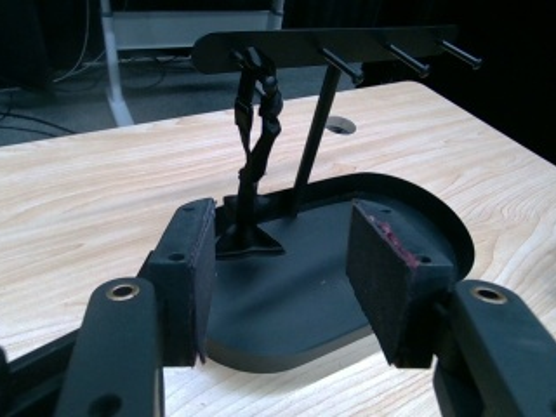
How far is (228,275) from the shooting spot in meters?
0.330

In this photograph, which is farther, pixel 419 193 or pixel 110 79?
pixel 110 79

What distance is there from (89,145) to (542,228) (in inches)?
21.14

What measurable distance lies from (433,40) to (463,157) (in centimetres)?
27.0

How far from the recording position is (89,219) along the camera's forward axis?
0.347 m

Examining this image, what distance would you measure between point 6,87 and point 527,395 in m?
1.982

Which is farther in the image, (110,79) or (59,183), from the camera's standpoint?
(110,79)

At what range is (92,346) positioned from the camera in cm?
5.3

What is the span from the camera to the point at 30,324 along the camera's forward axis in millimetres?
267

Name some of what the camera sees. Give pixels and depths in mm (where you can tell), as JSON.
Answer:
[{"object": "strap", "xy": [261, 131]}, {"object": "tray", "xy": [296, 304], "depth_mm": 322}]

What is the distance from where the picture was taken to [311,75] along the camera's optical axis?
82.61 inches

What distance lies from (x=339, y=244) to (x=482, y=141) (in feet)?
1.128

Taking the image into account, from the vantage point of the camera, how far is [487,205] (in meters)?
0.473

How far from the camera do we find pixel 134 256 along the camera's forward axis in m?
0.328

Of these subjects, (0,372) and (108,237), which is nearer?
(0,372)

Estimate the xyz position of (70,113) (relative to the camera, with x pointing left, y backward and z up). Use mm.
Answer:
(863, -1496, 394)

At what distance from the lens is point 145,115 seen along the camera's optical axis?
1.554m

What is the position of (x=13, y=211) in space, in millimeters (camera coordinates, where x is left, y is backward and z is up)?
(252, -337, -2)
